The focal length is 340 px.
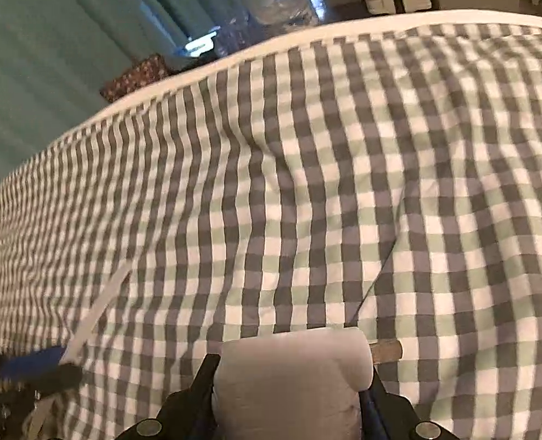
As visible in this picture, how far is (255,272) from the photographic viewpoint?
187 mm

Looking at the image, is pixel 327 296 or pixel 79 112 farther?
pixel 79 112

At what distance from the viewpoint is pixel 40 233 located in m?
0.337

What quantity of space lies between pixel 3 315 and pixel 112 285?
25.4 cm

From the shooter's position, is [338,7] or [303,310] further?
[338,7]

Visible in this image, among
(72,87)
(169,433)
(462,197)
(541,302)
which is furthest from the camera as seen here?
(72,87)

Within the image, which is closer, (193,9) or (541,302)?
(541,302)

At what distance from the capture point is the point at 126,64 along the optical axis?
1.530 meters

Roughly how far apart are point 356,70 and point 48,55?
54.83 inches

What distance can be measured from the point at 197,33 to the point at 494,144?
6.831 ft

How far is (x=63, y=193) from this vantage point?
0.338 metres

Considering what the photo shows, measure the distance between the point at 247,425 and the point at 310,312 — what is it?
87mm

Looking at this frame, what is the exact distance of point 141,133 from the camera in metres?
0.299

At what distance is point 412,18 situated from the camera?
0.228 meters

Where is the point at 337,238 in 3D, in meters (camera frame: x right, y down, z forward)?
(0.035, 0.010, 0.174)

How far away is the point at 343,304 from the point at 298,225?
0.053 metres

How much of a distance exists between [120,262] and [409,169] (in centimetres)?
21.2

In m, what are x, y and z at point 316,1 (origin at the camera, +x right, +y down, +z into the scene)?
(0.202, -1.109, 1.434)

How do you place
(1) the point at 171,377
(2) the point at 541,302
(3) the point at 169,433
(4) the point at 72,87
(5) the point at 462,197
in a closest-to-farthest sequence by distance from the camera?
1. (3) the point at 169,433
2. (2) the point at 541,302
3. (5) the point at 462,197
4. (1) the point at 171,377
5. (4) the point at 72,87

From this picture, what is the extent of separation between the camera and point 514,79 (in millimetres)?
156

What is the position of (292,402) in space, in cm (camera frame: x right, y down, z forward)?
(0.6, 4.9, 8.1)

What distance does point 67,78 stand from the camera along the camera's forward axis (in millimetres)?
1127

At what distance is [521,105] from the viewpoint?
0.507 ft
